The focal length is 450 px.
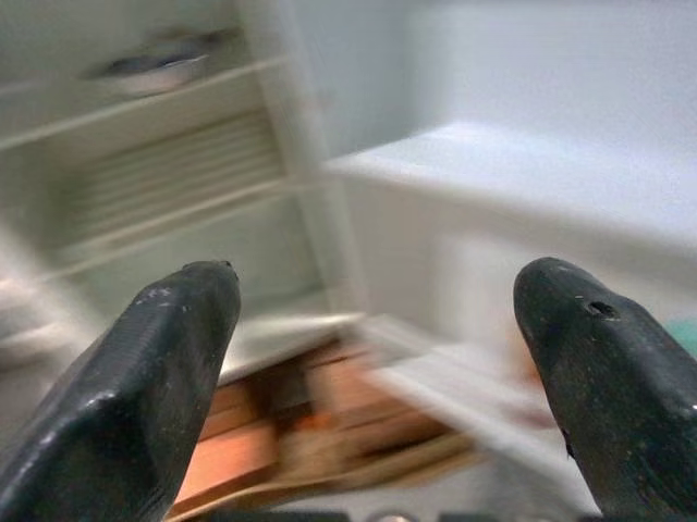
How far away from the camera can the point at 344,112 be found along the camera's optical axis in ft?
1.099

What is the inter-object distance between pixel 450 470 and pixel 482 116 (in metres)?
0.689

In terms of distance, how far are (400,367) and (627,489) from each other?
1.607ft

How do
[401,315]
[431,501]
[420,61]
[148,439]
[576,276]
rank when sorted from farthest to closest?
[431,501]
[401,315]
[420,61]
[576,276]
[148,439]

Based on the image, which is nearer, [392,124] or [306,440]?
[392,124]

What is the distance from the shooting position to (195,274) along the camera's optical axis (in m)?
0.085

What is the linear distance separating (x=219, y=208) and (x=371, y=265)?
286mm

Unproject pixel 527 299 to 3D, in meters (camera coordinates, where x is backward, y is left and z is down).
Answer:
(-0.098, -0.040, 0.009)

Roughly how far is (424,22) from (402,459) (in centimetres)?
70.6

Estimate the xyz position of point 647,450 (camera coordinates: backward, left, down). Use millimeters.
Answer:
(-61, -42, 27)

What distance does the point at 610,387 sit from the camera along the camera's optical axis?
6.8 centimetres

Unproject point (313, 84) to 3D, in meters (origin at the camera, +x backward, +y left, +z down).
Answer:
(-0.312, 0.025, -0.124)

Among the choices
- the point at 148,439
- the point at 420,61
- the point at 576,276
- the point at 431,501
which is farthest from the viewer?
the point at 431,501

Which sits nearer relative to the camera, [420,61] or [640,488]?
[640,488]

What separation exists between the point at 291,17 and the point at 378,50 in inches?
2.99

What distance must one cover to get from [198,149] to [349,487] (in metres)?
0.664

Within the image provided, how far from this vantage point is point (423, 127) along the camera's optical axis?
0.354m

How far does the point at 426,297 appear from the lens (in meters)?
0.495

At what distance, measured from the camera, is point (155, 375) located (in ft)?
0.202

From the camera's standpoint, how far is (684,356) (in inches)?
2.54

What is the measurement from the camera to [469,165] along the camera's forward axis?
1.028ft

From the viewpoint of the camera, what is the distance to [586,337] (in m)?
0.074
